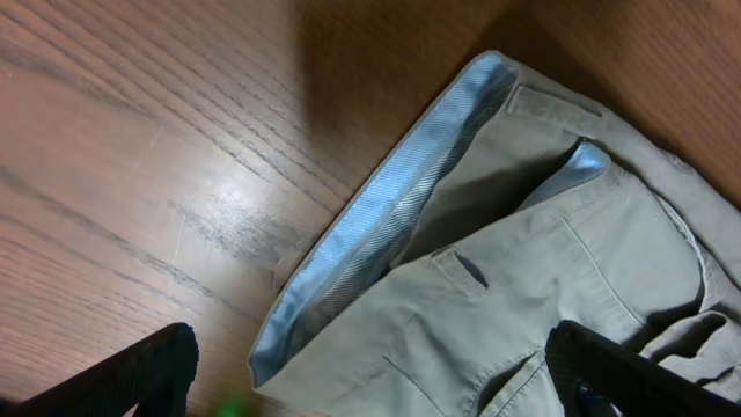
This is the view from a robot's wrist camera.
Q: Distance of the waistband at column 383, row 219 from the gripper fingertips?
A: Approx. 9 centimeters
